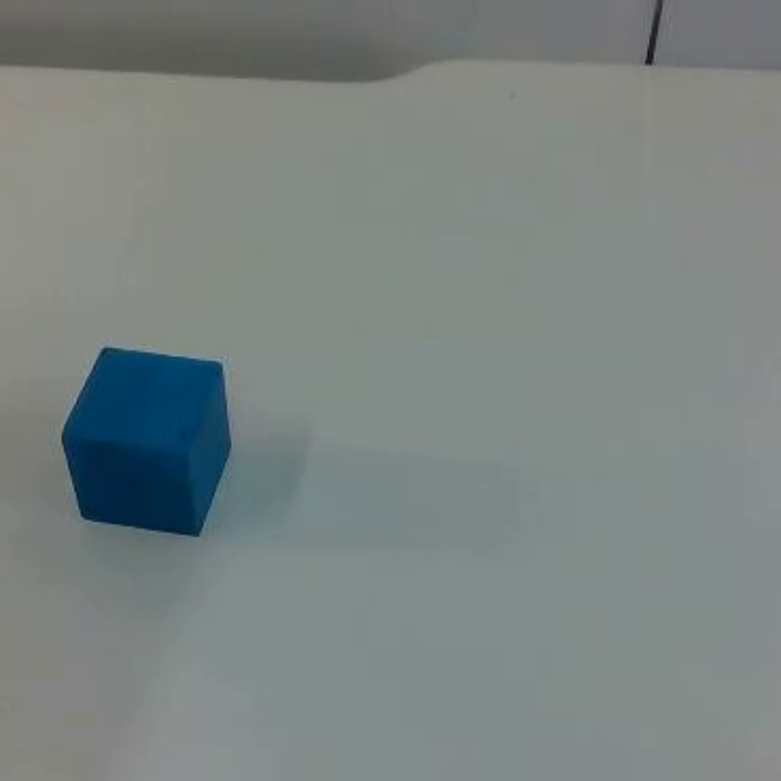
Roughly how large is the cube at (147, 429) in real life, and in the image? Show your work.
Real size ≈ 6.8 cm
Edges: (134, 528), (158, 355)
Apparent size = √((158 − 134)² + (528 − 355)²) = 175 px
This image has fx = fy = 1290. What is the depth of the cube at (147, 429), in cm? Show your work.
Distance from the camera = focal length × real size / apparent size = 1290 × 6.8 / 175 = 50.1 cm
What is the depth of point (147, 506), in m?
0.498
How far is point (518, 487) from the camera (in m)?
0.520
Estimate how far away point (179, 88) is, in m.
0.718
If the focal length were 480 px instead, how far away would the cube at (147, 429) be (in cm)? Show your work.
Distance from the camera = focal length × real size / apparent size = 480 × 6.8 / 175 = 18.7 cm
